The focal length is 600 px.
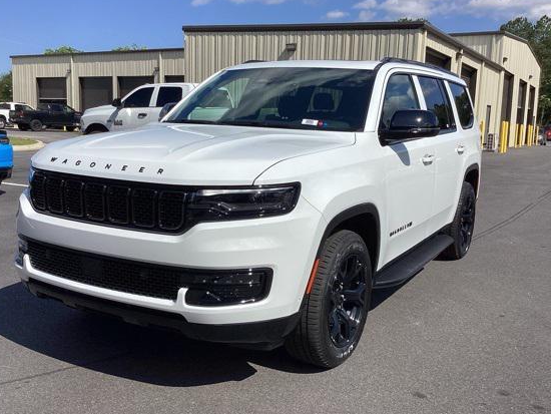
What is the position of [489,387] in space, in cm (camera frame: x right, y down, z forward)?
(126, 106, 355)

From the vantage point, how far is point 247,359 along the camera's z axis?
3.86 metres

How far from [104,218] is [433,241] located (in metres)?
3.40

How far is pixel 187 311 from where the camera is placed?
118 inches

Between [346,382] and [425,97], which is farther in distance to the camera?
[425,97]

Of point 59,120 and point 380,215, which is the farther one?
point 59,120

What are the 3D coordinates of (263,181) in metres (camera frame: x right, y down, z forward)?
(-0.06, -0.13, 3.01)

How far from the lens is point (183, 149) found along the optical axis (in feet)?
10.8

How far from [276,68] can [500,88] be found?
114 feet

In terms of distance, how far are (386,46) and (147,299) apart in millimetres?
18943

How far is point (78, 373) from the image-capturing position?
3.54 meters

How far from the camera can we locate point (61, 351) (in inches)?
151

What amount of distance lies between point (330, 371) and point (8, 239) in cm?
480

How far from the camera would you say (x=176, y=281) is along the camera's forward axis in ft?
9.98

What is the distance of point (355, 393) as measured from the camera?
11.2 feet

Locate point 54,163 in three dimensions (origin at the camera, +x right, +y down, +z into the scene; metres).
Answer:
(-1.29, -0.25, 3.48)

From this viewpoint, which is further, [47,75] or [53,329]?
[47,75]

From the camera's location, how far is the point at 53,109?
116 ft

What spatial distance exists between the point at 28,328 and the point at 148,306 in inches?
63.5

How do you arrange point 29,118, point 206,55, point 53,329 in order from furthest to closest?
point 29,118, point 206,55, point 53,329

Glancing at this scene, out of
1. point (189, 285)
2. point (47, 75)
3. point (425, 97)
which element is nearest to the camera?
point (189, 285)

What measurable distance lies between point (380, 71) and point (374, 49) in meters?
17.0

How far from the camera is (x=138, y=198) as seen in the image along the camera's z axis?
3126 millimetres
